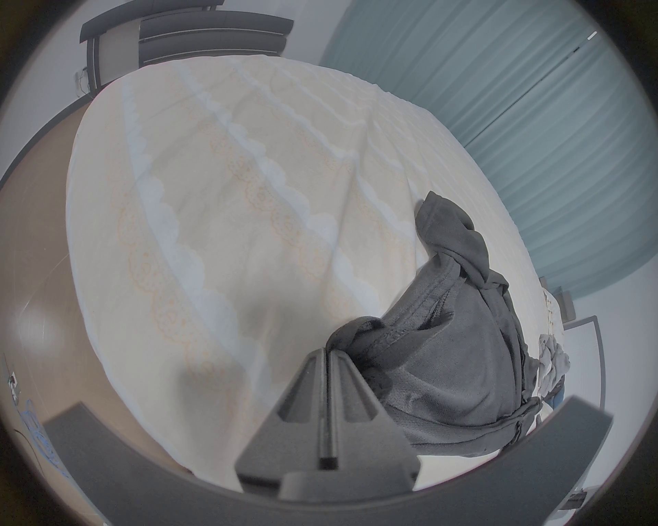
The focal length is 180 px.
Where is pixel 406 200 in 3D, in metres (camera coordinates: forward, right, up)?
(0.176, 0.083, 0.068)

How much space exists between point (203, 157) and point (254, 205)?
0.187 feet

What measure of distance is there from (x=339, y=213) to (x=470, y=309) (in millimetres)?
192

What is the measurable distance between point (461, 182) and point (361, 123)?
0.296 meters

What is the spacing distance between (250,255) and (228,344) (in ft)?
0.154

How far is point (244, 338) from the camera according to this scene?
7.7cm

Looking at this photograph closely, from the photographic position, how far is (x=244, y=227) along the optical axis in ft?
0.309

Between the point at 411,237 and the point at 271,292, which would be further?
the point at 411,237

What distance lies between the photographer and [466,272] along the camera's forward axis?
17.3cm

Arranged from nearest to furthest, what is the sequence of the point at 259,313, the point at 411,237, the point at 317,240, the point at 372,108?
1. the point at 259,313
2. the point at 317,240
3. the point at 411,237
4. the point at 372,108

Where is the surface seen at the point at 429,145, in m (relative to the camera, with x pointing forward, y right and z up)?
(0.334, 0.234, 0.277)

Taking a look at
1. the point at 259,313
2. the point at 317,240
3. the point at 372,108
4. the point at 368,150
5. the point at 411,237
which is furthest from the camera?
the point at 372,108

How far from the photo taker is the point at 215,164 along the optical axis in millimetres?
98

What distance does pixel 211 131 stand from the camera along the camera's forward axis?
0.105 m

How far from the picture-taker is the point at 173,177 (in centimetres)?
8.3

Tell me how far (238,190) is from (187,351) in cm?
9.4

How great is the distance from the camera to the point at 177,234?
0.252ft

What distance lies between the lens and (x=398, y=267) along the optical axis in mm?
136

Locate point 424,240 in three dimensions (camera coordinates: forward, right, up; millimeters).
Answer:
(166, 96, 24)

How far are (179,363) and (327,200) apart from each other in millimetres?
132

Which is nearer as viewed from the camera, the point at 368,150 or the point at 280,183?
the point at 280,183

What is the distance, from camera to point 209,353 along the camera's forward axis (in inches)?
2.68
